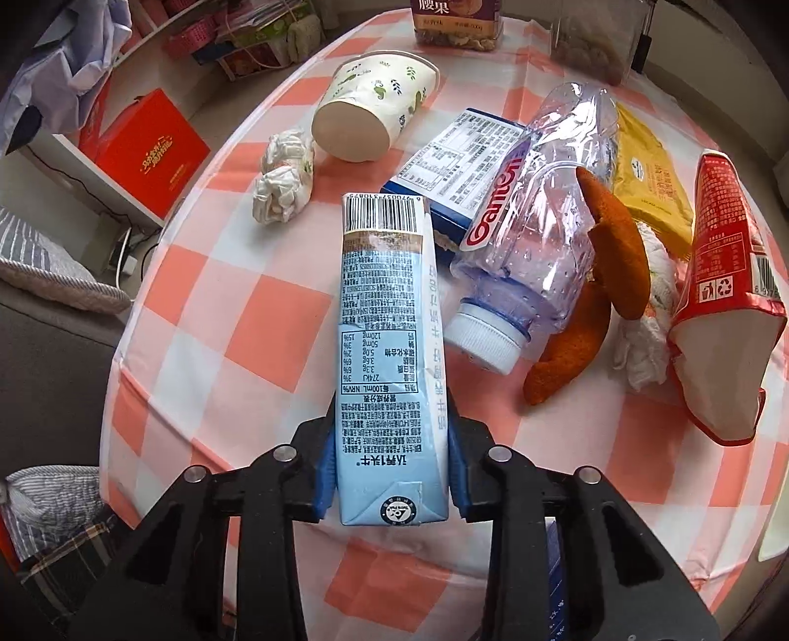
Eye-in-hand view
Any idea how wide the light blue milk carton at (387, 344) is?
Around 0.034 meters across.
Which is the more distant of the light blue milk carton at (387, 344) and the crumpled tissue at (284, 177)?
The crumpled tissue sits farther back.
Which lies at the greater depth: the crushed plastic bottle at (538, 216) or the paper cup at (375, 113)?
The farther one is the paper cup.
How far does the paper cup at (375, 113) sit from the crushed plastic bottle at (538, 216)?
Somewhere around 0.111 meters.
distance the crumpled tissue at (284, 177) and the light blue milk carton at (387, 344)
Looks like 0.133 meters.
